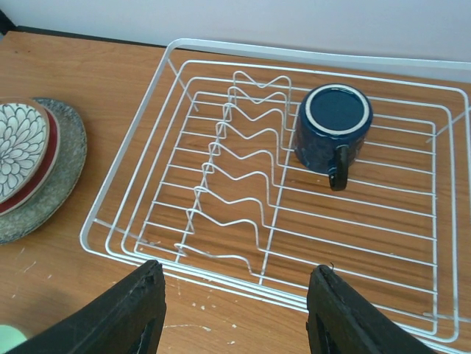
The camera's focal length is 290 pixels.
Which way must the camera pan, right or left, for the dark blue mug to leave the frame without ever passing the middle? left
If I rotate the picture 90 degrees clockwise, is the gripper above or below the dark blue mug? above
